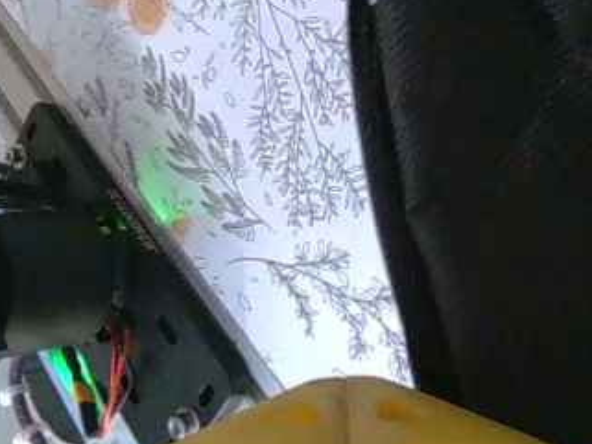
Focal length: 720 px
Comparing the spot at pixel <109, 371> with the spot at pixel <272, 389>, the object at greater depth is the spot at pixel <109, 371>.
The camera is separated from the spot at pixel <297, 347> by 28.7 cm.
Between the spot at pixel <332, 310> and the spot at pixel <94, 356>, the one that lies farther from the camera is the spot at pixel <94, 356>.
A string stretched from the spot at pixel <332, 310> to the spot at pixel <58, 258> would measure 12.2 cm.
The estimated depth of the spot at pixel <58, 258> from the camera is 31.3 cm.
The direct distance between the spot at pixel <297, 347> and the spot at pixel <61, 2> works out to 23.2 cm.
